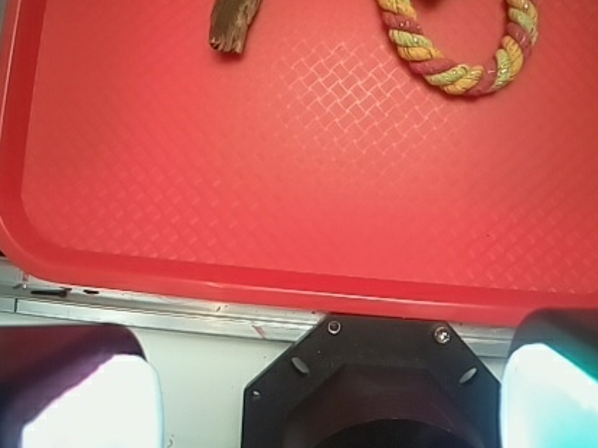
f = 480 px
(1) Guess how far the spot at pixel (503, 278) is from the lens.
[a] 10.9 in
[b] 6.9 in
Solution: a
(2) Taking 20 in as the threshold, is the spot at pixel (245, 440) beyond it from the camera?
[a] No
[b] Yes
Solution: a
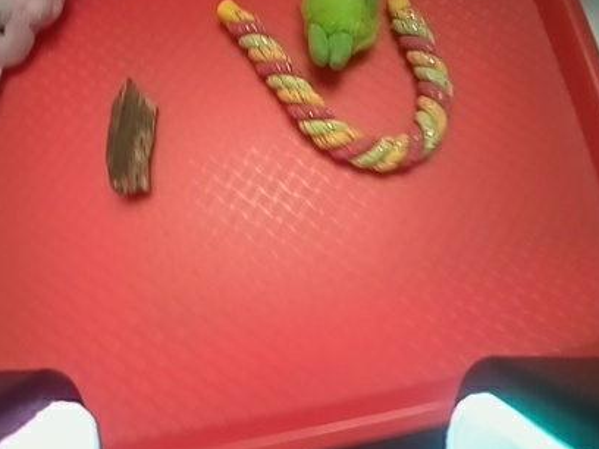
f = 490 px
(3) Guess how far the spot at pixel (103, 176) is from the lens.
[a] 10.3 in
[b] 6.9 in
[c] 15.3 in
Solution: a
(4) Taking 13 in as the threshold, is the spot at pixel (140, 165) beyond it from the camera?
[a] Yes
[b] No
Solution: b
